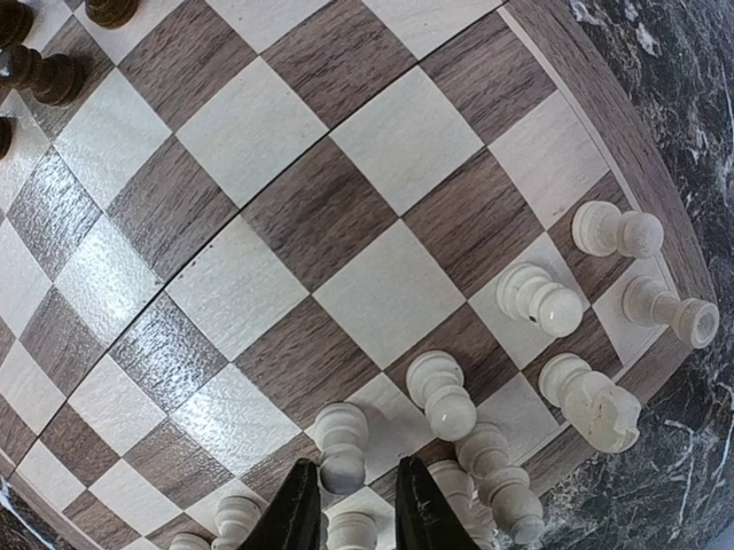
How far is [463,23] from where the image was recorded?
90 millimetres

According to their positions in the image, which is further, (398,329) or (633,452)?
(633,452)

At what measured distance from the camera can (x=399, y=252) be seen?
10.2 centimetres

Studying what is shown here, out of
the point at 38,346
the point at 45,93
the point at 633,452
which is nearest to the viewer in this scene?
the point at 45,93

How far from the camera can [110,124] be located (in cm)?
9.0

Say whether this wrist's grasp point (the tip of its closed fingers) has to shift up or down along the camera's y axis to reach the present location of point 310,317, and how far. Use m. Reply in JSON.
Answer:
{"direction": "up", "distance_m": 0.041}

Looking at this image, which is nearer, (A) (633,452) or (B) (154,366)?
(B) (154,366)

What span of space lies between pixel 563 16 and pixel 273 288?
119 mm

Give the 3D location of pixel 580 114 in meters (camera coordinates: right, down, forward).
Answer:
(0.066, -0.048, 0.096)

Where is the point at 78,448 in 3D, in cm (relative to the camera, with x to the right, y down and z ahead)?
(-10.2, 6.3, 11.0)

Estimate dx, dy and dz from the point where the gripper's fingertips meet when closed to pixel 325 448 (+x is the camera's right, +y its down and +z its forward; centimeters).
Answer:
(-0.8, -0.7, 0.2)

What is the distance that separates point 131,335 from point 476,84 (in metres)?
0.121

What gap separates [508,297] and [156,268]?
9.6 cm

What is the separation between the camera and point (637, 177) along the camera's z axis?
101mm

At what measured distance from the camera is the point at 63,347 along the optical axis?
10.2 cm

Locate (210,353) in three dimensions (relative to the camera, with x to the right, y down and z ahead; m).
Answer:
(-0.041, 0.022, 0.105)

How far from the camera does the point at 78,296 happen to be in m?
0.099

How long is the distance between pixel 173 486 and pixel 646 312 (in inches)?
6.55

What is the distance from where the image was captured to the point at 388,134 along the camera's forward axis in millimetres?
96

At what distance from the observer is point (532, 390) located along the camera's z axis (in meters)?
0.112

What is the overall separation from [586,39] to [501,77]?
36 millimetres

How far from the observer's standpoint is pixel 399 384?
0.359ft

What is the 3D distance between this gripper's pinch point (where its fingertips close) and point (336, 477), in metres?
0.010

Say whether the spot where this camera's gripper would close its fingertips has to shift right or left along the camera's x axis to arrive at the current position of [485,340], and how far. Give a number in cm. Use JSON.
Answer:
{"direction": "right", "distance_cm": 3.7}

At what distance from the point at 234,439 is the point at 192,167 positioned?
0.265ft

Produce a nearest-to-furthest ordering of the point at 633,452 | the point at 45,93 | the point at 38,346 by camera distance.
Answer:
the point at 45,93
the point at 38,346
the point at 633,452

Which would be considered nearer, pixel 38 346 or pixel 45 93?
pixel 45 93
